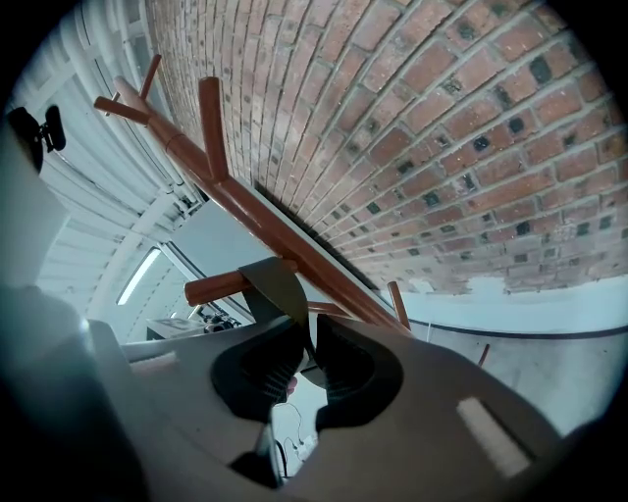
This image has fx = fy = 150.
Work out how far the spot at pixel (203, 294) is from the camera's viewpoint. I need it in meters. 0.095
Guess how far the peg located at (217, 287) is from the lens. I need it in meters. 0.100
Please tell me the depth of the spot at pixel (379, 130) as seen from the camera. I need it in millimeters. 263
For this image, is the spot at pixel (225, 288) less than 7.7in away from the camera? yes
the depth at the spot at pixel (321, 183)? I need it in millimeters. 515
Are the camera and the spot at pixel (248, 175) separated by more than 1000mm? no
